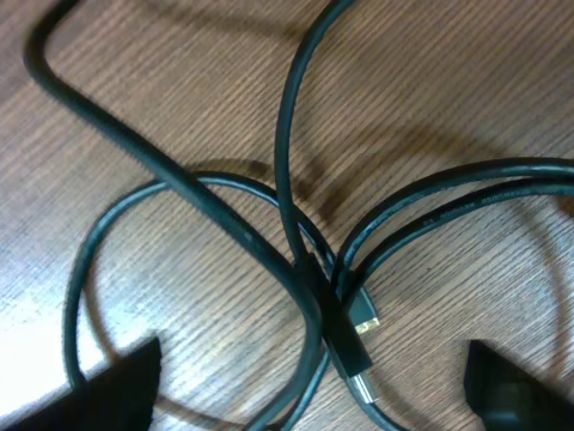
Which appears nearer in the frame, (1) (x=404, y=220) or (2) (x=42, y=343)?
(1) (x=404, y=220)

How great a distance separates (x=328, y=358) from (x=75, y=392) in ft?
0.38

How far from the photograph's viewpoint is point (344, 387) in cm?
16.7

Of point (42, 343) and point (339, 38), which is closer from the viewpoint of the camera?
point (339, 38)

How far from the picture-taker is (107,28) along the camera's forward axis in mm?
162

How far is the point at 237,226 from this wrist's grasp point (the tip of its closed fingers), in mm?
38

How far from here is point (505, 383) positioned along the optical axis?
69mm

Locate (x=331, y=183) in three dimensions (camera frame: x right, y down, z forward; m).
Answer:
(0.019, -0.013, 0.159)

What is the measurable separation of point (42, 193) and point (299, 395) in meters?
0.14

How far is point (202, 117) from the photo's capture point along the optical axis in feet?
0.53

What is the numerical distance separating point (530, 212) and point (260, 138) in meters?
0.12

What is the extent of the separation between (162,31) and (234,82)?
3.5 cm

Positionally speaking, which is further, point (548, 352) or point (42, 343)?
point (42, 343)

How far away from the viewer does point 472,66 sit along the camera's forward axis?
5.88 inches

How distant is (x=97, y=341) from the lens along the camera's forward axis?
0.578 feet

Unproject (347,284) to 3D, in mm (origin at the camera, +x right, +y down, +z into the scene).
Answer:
(24, 27, 149)

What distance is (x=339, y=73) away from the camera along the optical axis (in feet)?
0.51

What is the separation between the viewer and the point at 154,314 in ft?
0.56

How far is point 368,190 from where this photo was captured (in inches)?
6.23

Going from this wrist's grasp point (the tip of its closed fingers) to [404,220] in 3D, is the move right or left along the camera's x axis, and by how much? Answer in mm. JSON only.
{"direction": "right", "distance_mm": 41}

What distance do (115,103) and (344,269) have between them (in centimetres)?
11.5

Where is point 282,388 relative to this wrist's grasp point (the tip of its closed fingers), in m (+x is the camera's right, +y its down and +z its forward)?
(-0.009, 0.041, 0.076)

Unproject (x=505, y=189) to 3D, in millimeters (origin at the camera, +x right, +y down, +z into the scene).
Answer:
(74, -9, 125)

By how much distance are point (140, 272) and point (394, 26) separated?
14.6cm

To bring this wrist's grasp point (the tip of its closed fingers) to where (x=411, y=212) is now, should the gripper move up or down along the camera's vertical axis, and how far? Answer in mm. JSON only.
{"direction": "up", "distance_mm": 36}
